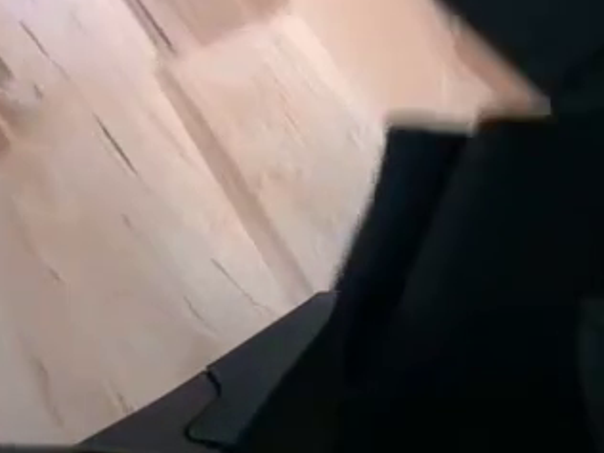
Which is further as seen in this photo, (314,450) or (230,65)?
(230,65)

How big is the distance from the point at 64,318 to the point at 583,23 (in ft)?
0.506

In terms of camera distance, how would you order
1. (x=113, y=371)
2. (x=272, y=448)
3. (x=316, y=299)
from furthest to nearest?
1. (x=113, y=371)
2. (x=316, y=299)
3. (x=272, y=448)

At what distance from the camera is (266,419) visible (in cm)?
6.7

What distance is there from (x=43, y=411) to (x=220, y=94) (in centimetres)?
8.8

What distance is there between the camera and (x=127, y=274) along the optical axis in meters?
0.156

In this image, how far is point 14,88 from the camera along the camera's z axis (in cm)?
17.8

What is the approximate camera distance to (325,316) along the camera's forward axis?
0.096 m

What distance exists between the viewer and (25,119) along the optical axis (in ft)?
0.570

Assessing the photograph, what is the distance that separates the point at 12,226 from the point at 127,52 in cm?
5.5

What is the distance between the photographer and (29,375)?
0.149 metres

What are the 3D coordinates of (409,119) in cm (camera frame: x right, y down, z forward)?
(3.0, -2.9, 16.7)

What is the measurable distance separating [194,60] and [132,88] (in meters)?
0.018

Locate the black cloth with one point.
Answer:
(461, 299)

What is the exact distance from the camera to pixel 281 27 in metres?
0.181

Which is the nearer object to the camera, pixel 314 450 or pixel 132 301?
pixel 314 450

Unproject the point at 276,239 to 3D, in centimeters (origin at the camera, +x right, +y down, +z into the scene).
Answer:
(-0.6, 0.3, 15.7)

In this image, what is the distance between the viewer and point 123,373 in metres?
0.147
